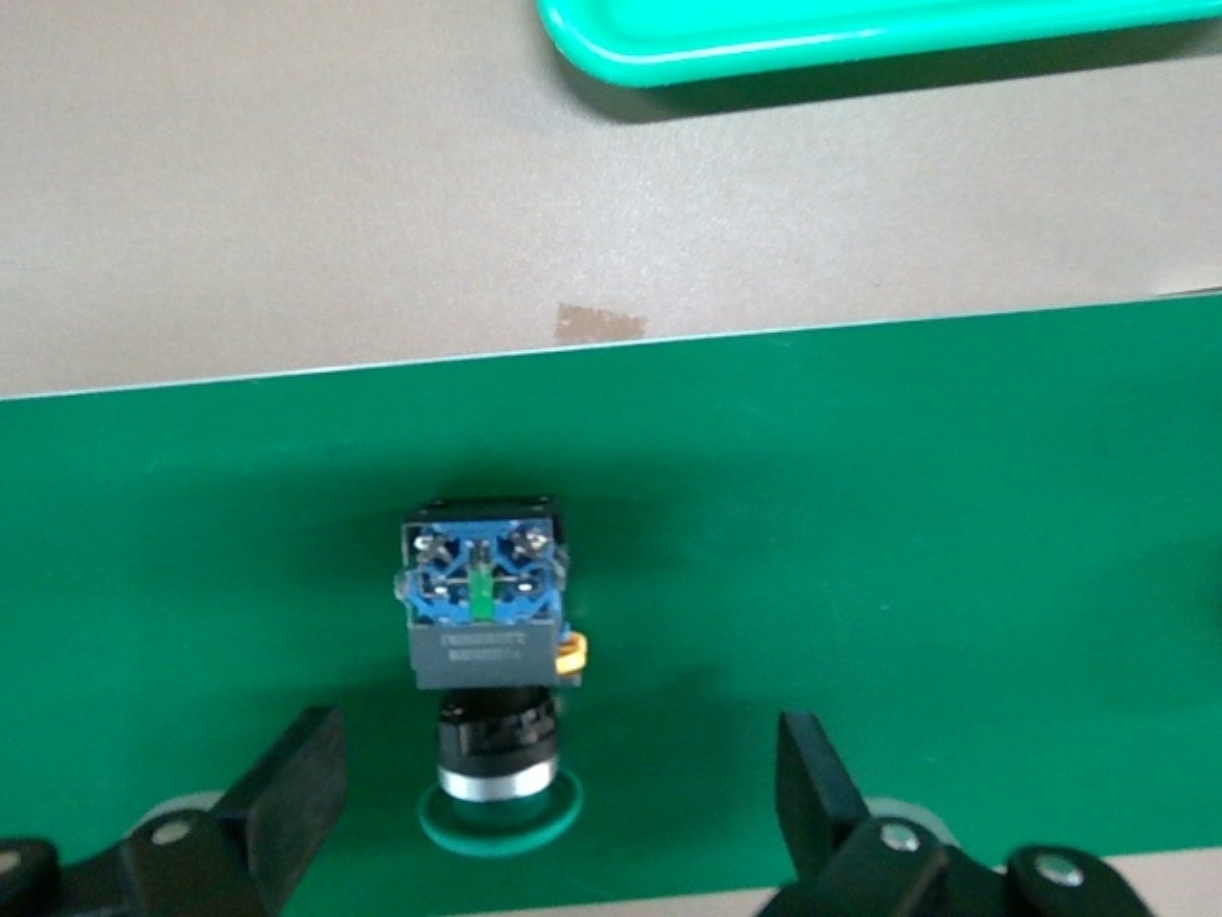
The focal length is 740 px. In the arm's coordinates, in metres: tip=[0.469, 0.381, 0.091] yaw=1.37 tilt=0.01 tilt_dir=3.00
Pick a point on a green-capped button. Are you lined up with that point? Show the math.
Green-capped button: at (485, 612)
Where the gripper would land: (569, 713)
Gap right in the image ≈ -0.016 m
Gap up in the image ≈ 0.028 m
Image right, in the arm's axes = (cos(yaw), sin(yaw)) = (cos(1.37), sin(1.37)) = (0.199, 0.980)
Image up, in the arm's axes = (-sin(yaw), cos(yaw)) = (-0.980, 0.199)
Move = gap right × image right + gap up × image up = -0.016 × (0.199, 0.980) + 0.028 × (-0.980, 0.199) = (-0.031, -0.010) m
Goal = tip + move = (0.469, 0.381) + (-0.031, -0.010) = (0.438, 0.371) m
Length of the move = √((-0.031)² + (-0.010)²) = 0.033 m
Lined up (within 0.02 m)? 0.033 ≥ 0.02, so no
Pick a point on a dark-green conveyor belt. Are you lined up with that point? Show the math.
Dark-green conveyor belt: at (917, 497)
Where the gripper would land: (569, 713)
Gap right in the image ≈ 0.088 m
Gap up in the image ≈ 0.048 m
Image right, in the arm's axes = (cos(yaw), sin(yaw)) = (cos(1.37), sin(1.37)) = (0.199, 0.980)
Image up, in the arm's axes = (-sin(yaw), cos(yaw)) = (-0.980, 0.199)
Move = gap right × image right + gap up × image up = 0.088 × (0.199, 0.980) + 0.048 × (-0.980, 0.199) = (-0.030, 0.096) m
Goal = tip + move = (0.469, 0.381) + (-0.030, 0.096) = (0.439, 0.477) m
Length of the move = √((-0.030)² + 0.096²) = 0.101 m
Lined up (within 0.02 m)? 0.101 ≥ 0.02, so no
